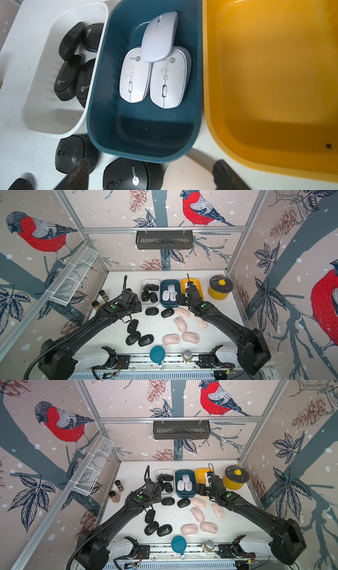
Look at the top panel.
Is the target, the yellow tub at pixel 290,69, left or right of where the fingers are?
Right
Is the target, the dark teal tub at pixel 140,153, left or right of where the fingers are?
Left
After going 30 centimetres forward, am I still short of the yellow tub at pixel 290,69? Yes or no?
No
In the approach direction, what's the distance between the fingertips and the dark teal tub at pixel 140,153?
3.3 inches
